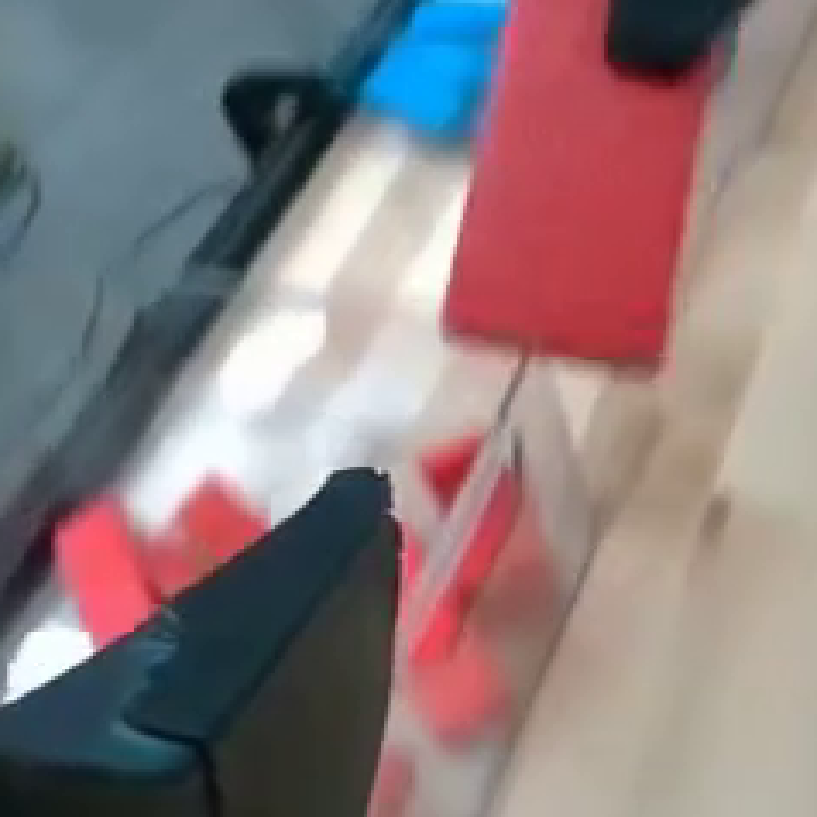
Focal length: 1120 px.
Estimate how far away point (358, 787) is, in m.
0.090
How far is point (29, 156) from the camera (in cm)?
252.0
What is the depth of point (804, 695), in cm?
34.4
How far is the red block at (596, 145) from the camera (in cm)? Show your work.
Real span: about 2.8 cm
Edges: (484, 121), (695, 167)
Span in the image = sqrt((695 - 484)^2 + (167 - 121)^2) = 216 px
Depth = focal length * real span / span in the image = 1120 * 2.8 / 216 = 14.5 cm
